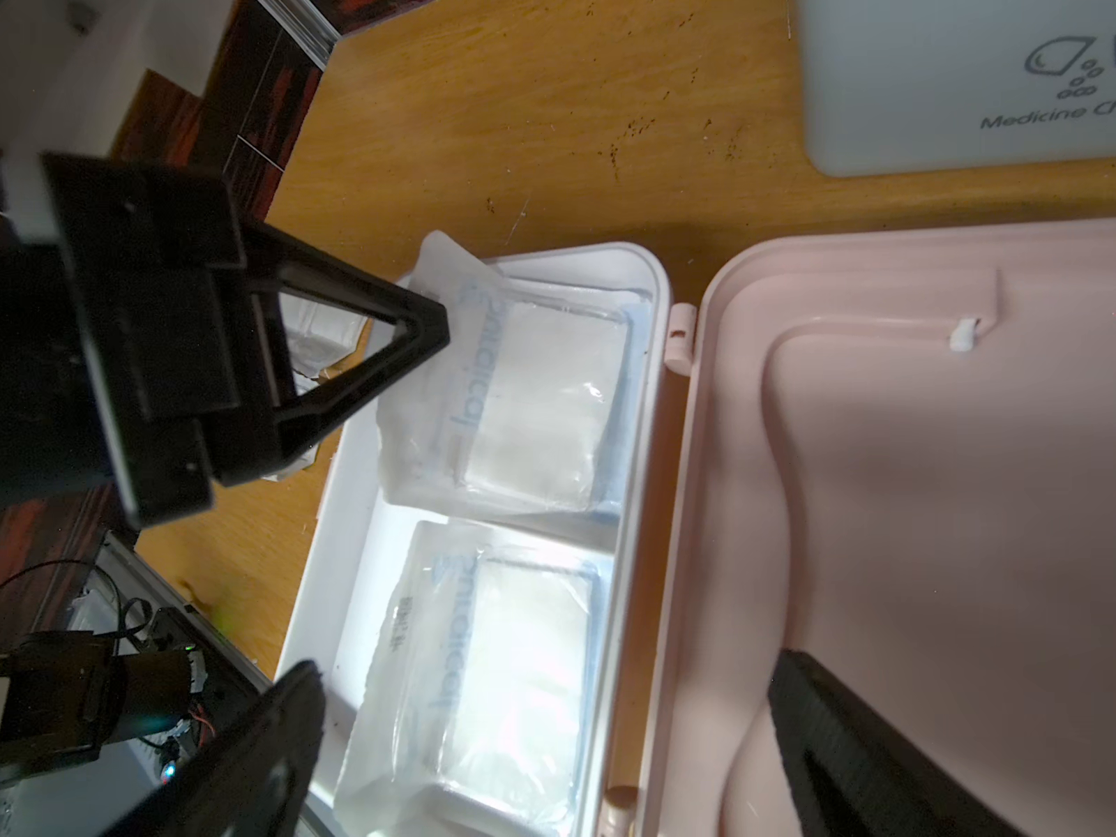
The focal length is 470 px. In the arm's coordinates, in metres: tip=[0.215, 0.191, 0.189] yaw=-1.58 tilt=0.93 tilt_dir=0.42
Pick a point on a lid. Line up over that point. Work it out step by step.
Lid: at (939, 521)
Where the gripper would land: (644, 653)
Gap right in the image: about 0.087 m
Gap up in the image: about 0.037 m
Image right, in the arm's axes = (cos(yaw), sin(yaw)) = (cos(-1.58), sin(-1.58)) = (-0.009, -1.000)
Image up, in the arm's axes = (-sin(yaw), cos(yaw)) = (1.000, -0.009)
Move = gap right * image right + gap up * image up = 0.087 * (-0.009, -1.000) + 0.037 * (1.000, -0.009) = (0.036, -0.087) m
New position = tip + move = (0.215, 0.191) + (0.036, -0.087) = (0.251, 0.104) m
Length of the move = sqrt(0.036^2 + (-0.087)^2) = 0.094 m
Lined up before the move (within 0.02 m)? 0.094 >= 0.02, so no
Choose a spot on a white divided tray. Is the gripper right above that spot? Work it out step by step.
White divided tray: at (363, 536)
Where the gripper would land: (644, 653)
Gap right in the image: about -0.147 m
Gap up in the image: about 0.043 m
Image right, in the arm's axes = (cos(yaw), sin(yaw)) = (cos(-1.58), sin(-1.58)) = (-0.009, -1.000)
Image up, in the arm's axes = (-sin(yaw), cos(yaw)) = (1.000, -0.009)
Move = gap right * image right + gap up * image up = -0.147 * (-0.009, -1.000) + 0.043 * (1.000, -0.009) = (0.044, 0.147) m
New position = tip + move = (0.215, 0.191) + (0.044, 0.147) = (0.259, 0.338) m
Length of the move = sqrt(0.044^2 + 0.147^2) = 0.153 m
Lined up (within 0.02 m)? 0.153 >= 0.02, so no
